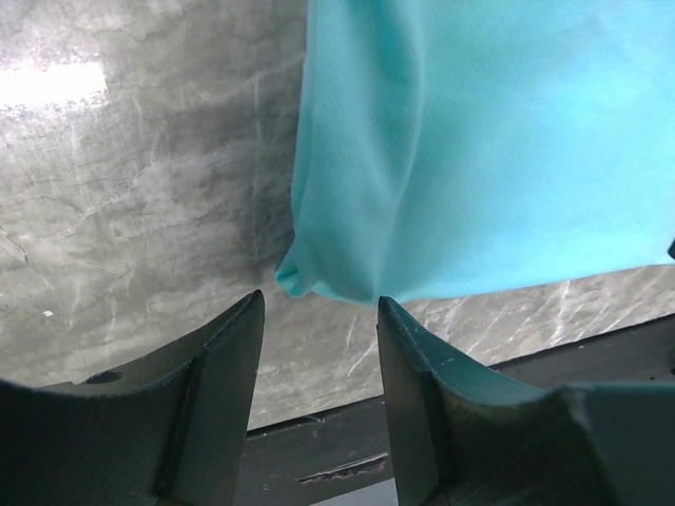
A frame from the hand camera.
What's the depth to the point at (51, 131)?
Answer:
Looks like 107 millimetres.
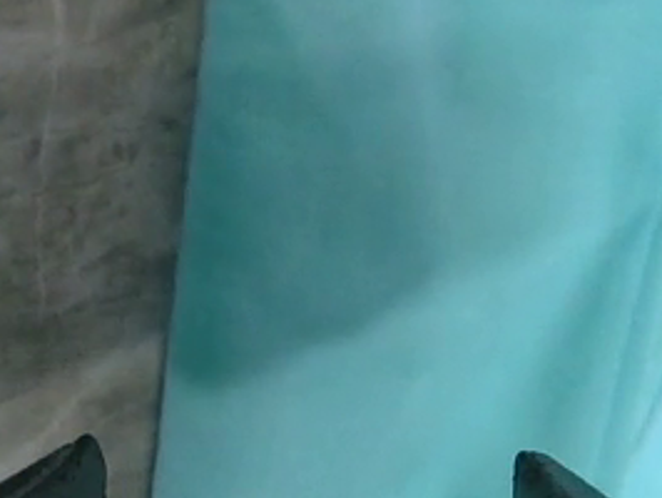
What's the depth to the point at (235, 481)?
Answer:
Looks like 191 millimetres.
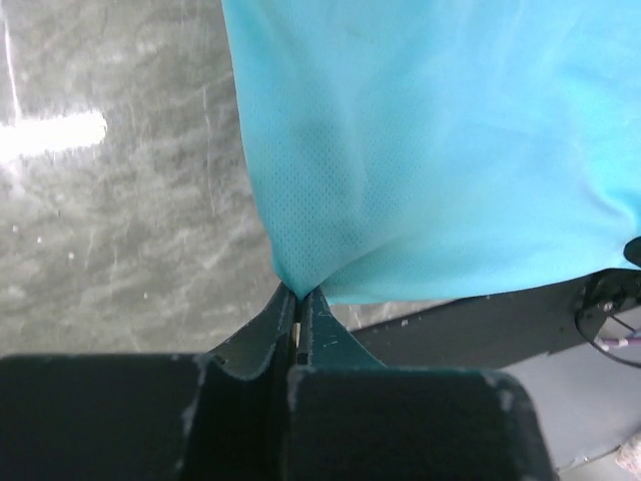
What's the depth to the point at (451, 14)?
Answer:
Looks like 168 millimetres.
